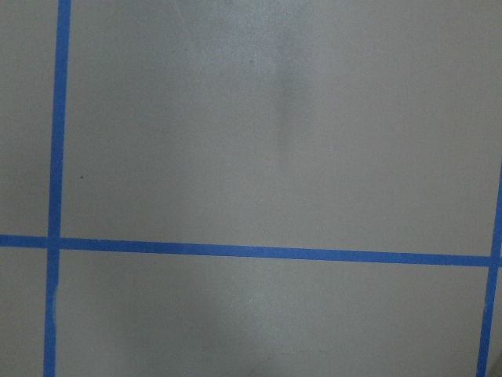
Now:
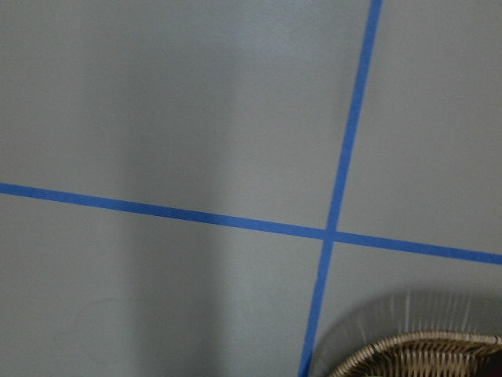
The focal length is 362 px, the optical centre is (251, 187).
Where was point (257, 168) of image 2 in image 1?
[422, 201]
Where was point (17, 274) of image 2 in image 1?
[176, 339]
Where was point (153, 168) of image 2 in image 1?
[318, 211]
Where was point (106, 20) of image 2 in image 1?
[265, 62]
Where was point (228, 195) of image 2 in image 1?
[395, 231]
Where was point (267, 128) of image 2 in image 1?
[429, 160]
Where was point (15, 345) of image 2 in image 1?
out of view
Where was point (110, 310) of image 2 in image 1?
[278, 364]
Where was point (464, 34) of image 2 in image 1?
out of view
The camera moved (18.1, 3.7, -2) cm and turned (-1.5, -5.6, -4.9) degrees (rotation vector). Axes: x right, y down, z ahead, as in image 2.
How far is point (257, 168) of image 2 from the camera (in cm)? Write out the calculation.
In image 1: (422, 201)
Lens distortion: small
Corrected for the turn = (422, 201) rotated by (1.5, 5.6, 4.9) degrees = (466, 209)
Parallax in x = 466 - 257 = 209 px
Pixels from centre = 466 - 251 = 215 px
Depth = (focal length * move right - pixels from centre * move ahead) / parallax = (362 * 18.1 - 215 * (-2)) / 209 = (6552.2 - (-430)) / 209 = 6982.2 / 209 = 33.4 cm
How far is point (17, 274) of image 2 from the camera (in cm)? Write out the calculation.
In image 1: (176, 339)
Lens distortion: small
Corrected for the turn = (176, 339) rotated by (1.5, 5.6, 4.9) degrees = (201, 320)
Parallax in x = 201 - 17 = 184 px
Pixels from centre = 201 - 251 = -50 px
Depth = (focal length * move right - pixels from centre * move ahead) / parallax = (362 * 18.1 - (-50) * (-2)) / 184 = (6552.2 - 100) / 184 = 6452.2 / 184 = 35.1 cm
